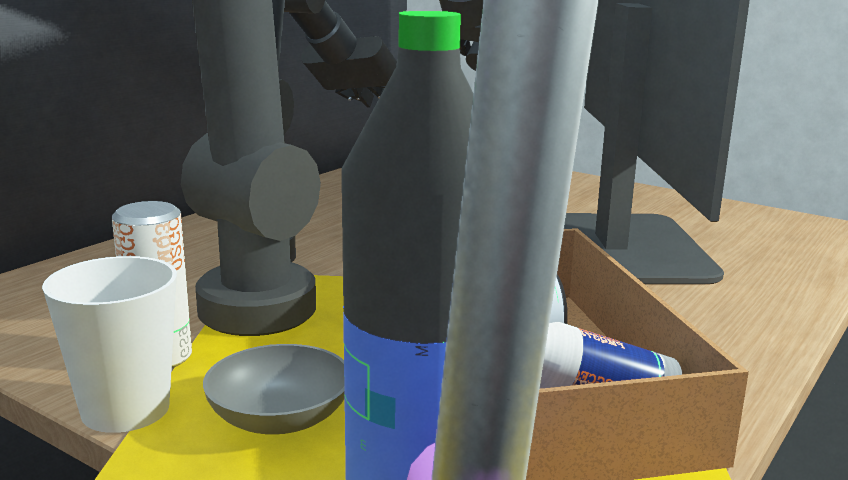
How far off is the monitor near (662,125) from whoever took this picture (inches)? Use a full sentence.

Measured from the camera, the monitor near (662,125) is 34.5 inches away.

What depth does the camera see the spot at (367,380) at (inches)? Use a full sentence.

The spot at (367,380) sits 17.7 inches from the camera.

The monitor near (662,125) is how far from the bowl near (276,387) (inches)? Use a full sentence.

The actual distance between the bowl near (276,387) and the monitor near (662,125) is close to 18.4 inches.

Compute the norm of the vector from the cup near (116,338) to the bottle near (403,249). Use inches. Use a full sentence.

A string stretched from the cup near (116,338) to the bottle near (403,249) would measure 11.0 inches.

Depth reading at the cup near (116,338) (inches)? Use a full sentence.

The cup near (116,338) lies at roughly 23.5 inches from the camera.

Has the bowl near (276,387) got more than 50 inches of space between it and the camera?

No

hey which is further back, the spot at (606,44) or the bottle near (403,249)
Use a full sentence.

In this photo, of the spot at (606,44) and the bottle near (403,249), the more distant one is the spot at (606,44).

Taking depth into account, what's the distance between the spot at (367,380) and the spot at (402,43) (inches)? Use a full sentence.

The distance from the spot at (367,380) to the spot at (402,43) is 6.8 inches.

